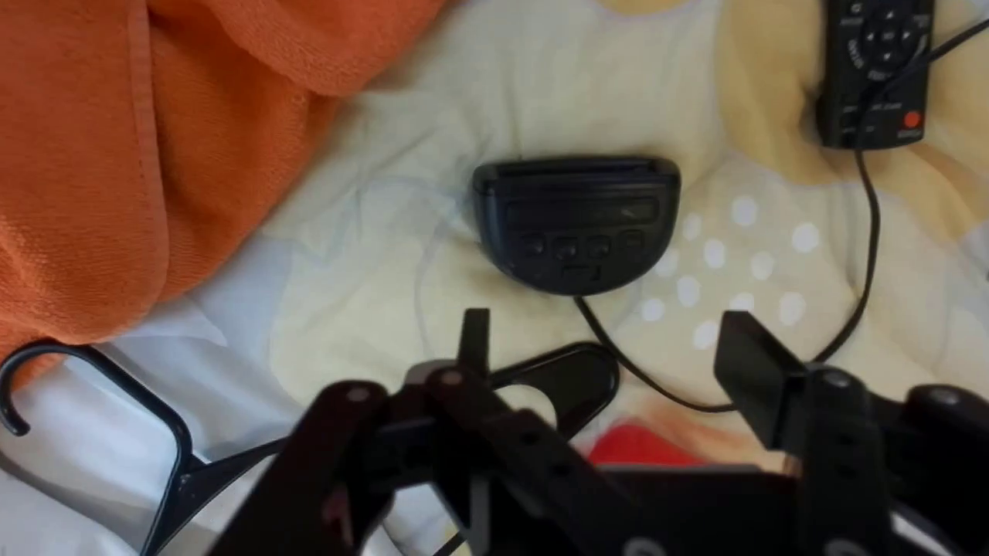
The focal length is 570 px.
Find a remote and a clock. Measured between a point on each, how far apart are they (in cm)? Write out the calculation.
Remote: at (877, 73), depth ≈ 27.0 cm
Clock: at (579, 225), depth ≈ 26.5 cm
Gap in the image plane ≈ 16.0 cm
Depth gap = 27.0 − 26.5 = 0.5 cm
Straight-line distance = √(gap in the image plane² + depth gap²) = √(16.0² + 0.5²) = 16.0 cm
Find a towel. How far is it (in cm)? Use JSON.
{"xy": [86, 170], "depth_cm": 20.8}
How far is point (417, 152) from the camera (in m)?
0.279
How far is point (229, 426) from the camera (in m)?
0.304
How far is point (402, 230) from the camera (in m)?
0.288
